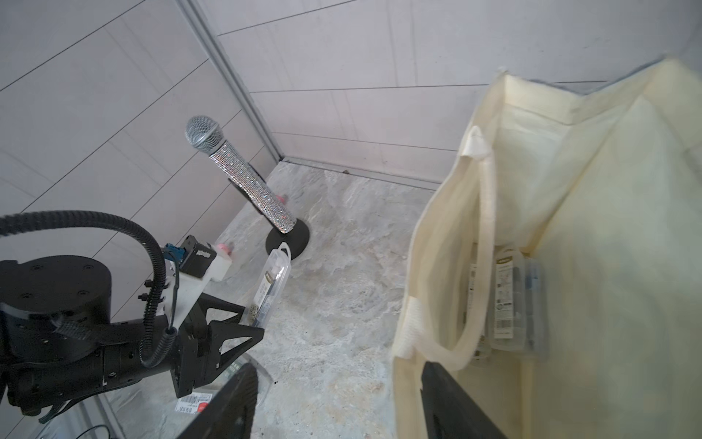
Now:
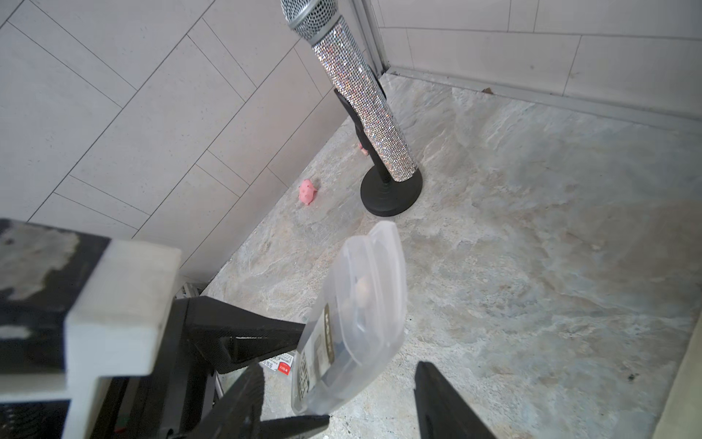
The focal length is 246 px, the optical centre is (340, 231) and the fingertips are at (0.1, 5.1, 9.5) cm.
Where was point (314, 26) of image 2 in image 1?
[209, 146]
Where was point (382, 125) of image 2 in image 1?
[263, 198]
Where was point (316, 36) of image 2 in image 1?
[210, 151]
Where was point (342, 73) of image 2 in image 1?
[231, 169]
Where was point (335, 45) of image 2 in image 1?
[223, 155]
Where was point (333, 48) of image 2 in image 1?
[222, 156]
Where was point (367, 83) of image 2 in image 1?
[248, 174]
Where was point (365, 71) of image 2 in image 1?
[246, 168]
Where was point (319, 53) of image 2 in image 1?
[214, 160]
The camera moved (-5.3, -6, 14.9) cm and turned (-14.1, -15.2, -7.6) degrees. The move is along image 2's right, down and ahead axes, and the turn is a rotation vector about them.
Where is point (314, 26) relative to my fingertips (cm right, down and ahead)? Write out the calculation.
Match in image 1: (209, 146)
Lens distortion: small, but non-square pixels can throw off triangulation
Depth: about 22.1 cm
Right of the camera: about -2.3 cm
Down from the camera: about -17.2 cm
Offset = (right, down, depth) - fingertips = (-2.3, -17.2, 22.1) - (0.1, 5.1, 9.5) = (-2.4, -22.3, 12.6) cm
Would closing now pinch that exact spot? no
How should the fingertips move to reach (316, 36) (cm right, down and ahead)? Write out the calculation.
Match in image 1: (210, 151)
Lens distortion: small, but non-square pixels can throw off triangulation
Depth: about 22.9 cm
Right of the camera: about -2.3 cm
Down from the camera: about -16.9 cm
Offset = (right, down, depth) - fingertips = (-2.3, -16.9, 22.9) - (0.1, 5.1, 9.5) = (-2.4, -22.0, 13.4) cm
Would closing now pinch that exact spot? no
